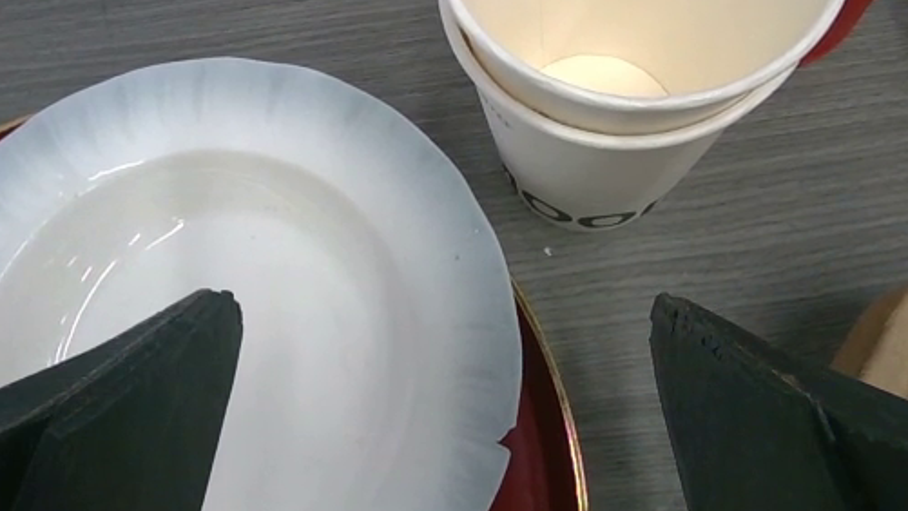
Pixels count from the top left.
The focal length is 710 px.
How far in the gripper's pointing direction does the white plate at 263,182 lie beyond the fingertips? About 8.7 cm, forward only.
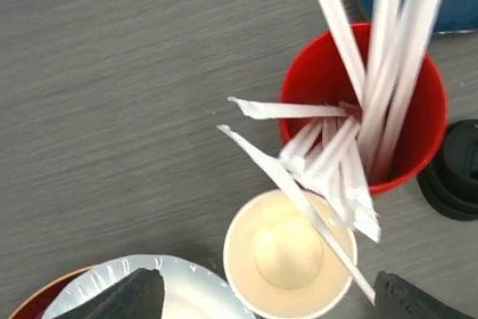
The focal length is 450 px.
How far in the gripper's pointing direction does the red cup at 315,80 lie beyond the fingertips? About 19.3 cm, forward only.
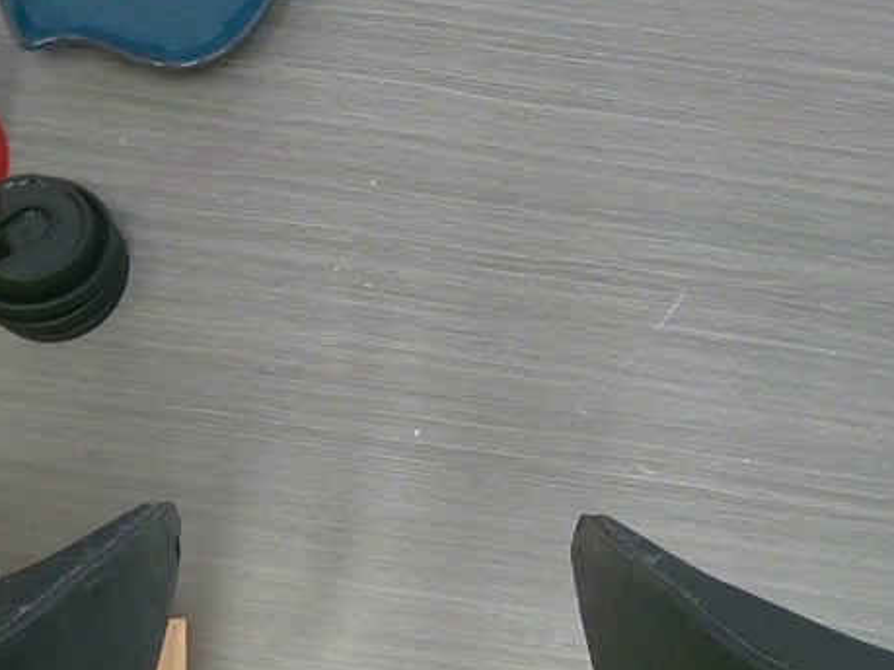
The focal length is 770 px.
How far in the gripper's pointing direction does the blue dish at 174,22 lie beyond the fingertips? About 40.3 cm, forward only.
